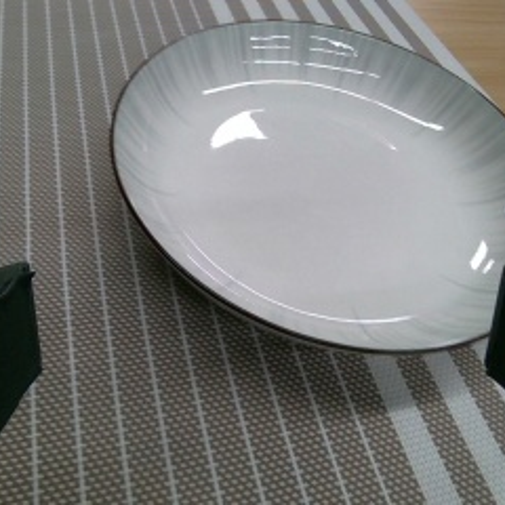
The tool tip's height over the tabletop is 0.06 m.
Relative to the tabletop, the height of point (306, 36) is 0.03 m.
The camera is 0.15 m above the tabletop.
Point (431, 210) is 0.00 m above the tabletop.
